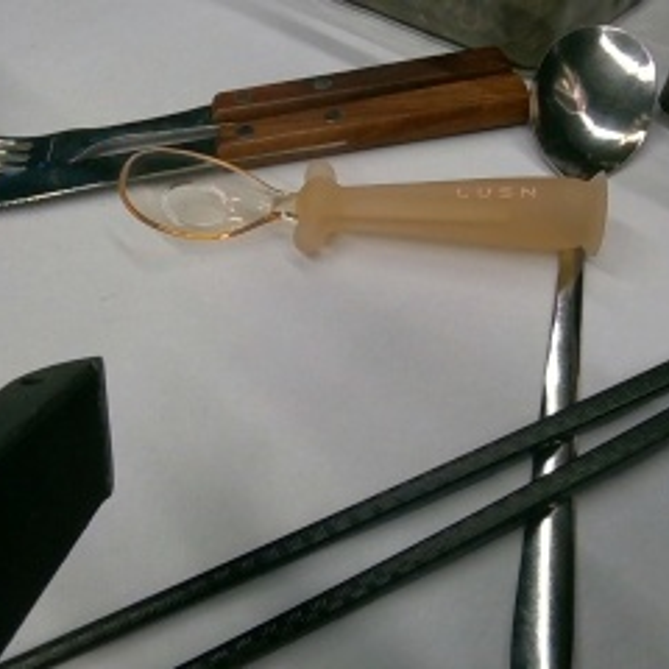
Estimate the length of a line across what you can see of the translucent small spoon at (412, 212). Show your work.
Actual span ≈ 13.9 cm
Opposite edges: (119, 194), (603, 225)
Apparent span = sqrt((603 - 119)^2 + (225 - 194)^2) = 485 px
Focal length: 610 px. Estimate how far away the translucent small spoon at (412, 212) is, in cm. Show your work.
Distance from the camera = focal length * actual span / apparent span = 610 * 13.9 / 485 = 17.5 cm
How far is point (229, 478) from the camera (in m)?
0.129
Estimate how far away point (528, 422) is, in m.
0.131
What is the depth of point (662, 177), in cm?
17.2
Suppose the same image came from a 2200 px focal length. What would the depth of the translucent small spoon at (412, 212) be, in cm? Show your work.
Distance from the camera = focal length * actual span / apparent span = 2200 * 13.9 / 485 = 63.1 cm
